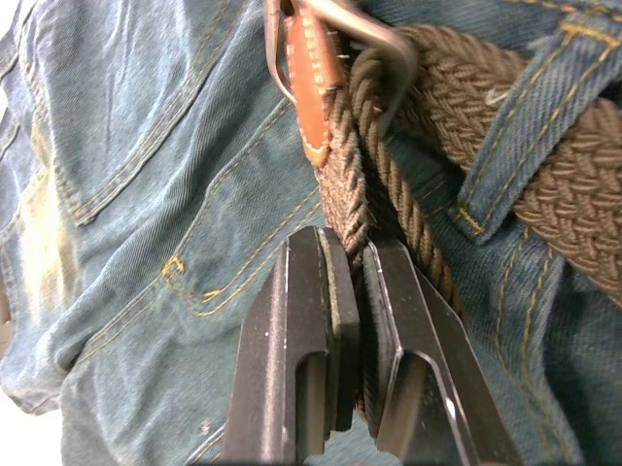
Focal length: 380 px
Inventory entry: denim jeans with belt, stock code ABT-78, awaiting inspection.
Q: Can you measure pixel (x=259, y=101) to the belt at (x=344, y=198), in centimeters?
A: 9.2 cm
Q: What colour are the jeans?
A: blue
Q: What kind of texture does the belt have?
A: braided, woven cord
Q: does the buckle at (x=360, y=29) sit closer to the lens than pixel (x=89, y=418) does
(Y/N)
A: Y
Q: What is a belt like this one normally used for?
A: holding up trousers
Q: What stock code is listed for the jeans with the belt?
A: ABT-78
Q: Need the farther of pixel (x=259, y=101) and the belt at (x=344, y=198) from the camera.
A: Pixel (x=259, y=101)
